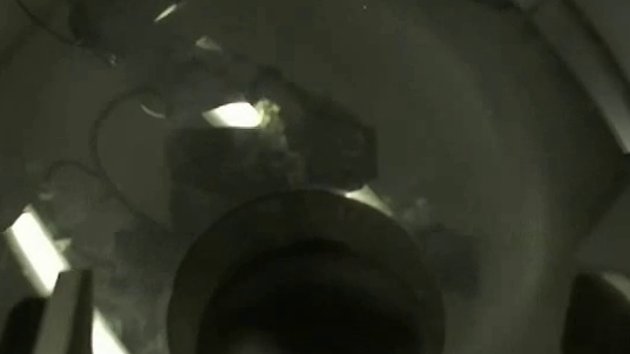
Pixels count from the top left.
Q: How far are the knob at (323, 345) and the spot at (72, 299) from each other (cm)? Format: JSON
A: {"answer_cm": 5.0}
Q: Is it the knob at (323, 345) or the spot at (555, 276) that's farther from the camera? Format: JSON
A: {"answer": "spot at (555, 276)"}
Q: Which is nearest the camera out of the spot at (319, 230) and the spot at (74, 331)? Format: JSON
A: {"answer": "spot at (74, 331)"}
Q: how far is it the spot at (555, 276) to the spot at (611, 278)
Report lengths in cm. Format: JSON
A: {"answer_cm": 10.2}
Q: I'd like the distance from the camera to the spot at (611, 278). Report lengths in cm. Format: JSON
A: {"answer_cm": 16.2}
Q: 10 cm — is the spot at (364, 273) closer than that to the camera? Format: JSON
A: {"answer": false}
